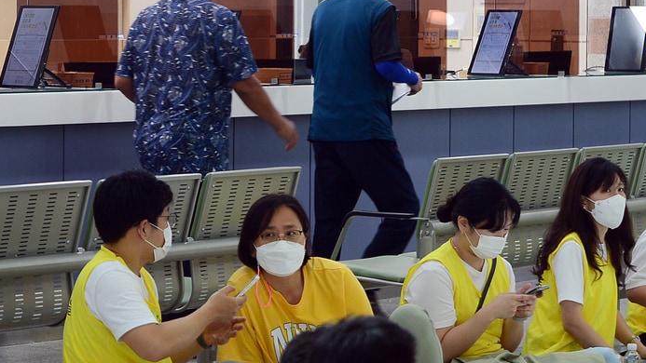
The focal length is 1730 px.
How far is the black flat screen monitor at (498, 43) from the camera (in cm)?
930.5
